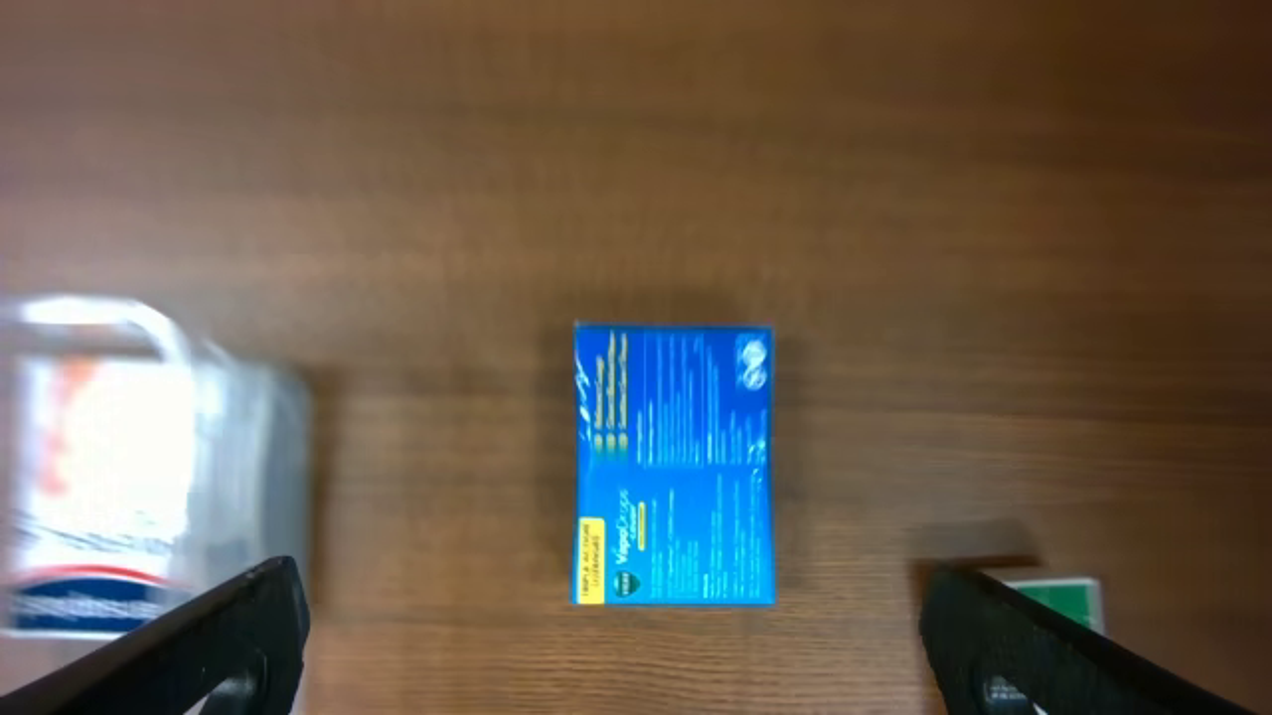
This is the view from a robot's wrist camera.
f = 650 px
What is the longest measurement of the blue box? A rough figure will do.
About 11 centimeters

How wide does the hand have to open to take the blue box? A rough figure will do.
About 8 centimeters

